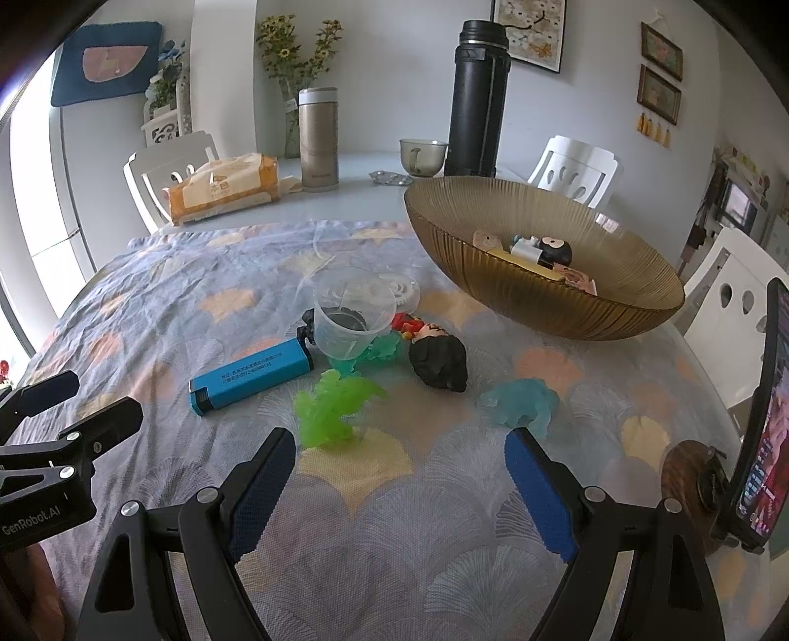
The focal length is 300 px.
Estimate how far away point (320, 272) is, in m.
0.261
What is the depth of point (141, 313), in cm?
21.5
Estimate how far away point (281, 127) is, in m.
0.721
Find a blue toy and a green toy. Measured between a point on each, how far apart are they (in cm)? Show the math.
Blue toy: at (524, 401), depth ≈ 15.2 cm
Green toy: at (338, 397), depth ≈ 14.1 cm
Gap in the image plane ≈ 9.6 cm
Depth gap = 15.2 − 14.1 = 1.1 cm
Straight-line distance = √(gap in the image plane² + depth gap²) = √(9.6² + 1.1²) = 9.7 cm
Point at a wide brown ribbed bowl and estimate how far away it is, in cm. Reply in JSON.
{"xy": [639, 290], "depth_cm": 22.3}
